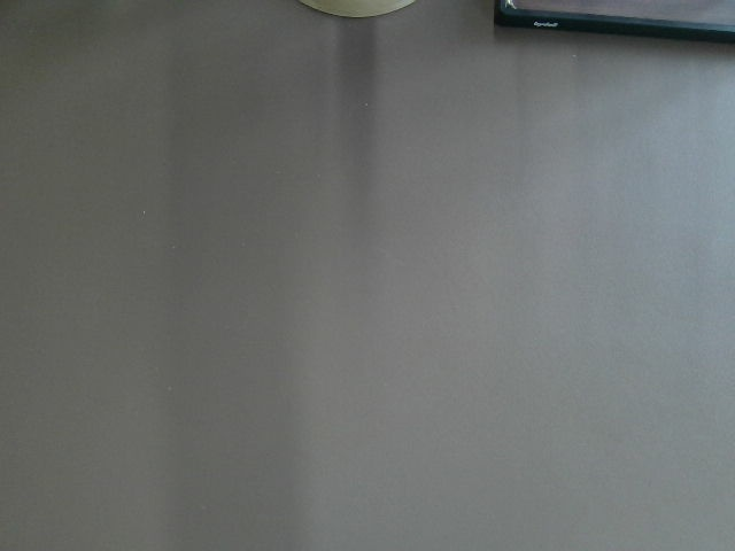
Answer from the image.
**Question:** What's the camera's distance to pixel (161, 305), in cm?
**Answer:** approximately 36.0 centimetres

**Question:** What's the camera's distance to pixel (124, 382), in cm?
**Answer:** approximately 35.9 centimetres

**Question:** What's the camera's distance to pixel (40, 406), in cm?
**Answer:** approximately 35.8 centimetres

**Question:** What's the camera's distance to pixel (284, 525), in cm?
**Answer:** approximately 36.0 centimetres

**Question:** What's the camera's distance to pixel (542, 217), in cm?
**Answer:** approximately 36.5 centimetres

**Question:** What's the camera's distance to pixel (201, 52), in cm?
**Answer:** approximately 36.3 centimetres

